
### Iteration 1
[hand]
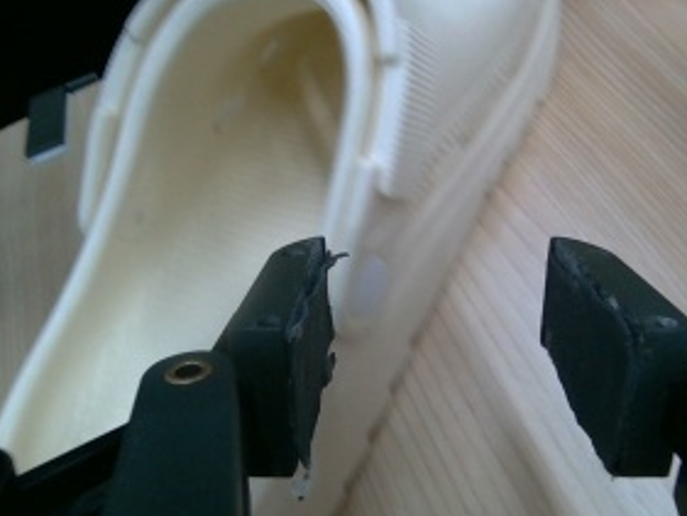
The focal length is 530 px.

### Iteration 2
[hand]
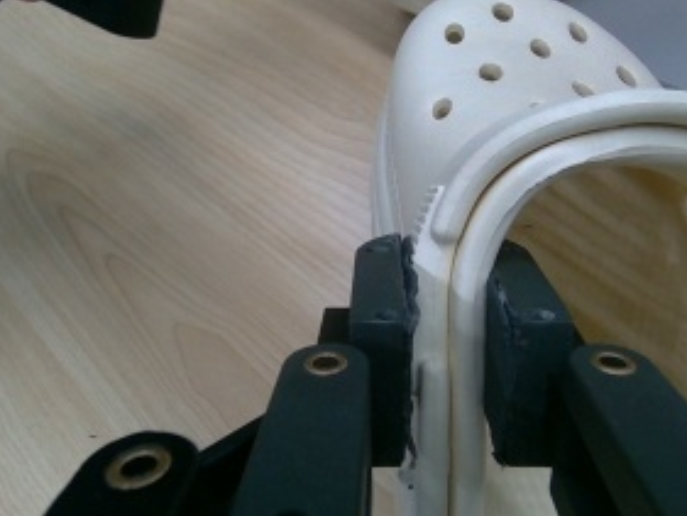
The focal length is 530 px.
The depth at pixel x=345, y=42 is 11.7 inches.
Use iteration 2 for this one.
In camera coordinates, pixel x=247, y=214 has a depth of 10.3 inches.
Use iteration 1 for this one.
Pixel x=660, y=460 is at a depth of 2.5 inches.
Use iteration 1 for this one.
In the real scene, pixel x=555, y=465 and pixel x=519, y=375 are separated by 1.1 inches, point to point.
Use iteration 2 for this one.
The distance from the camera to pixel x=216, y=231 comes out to 10.3 inches.
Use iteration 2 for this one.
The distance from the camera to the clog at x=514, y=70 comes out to 5.4 inches.
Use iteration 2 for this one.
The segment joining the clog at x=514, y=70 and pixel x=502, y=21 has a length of 1.5 inches.
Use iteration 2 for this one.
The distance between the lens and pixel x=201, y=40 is 13.0 inches.
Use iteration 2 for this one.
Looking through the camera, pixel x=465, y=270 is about 3.4 inches away.
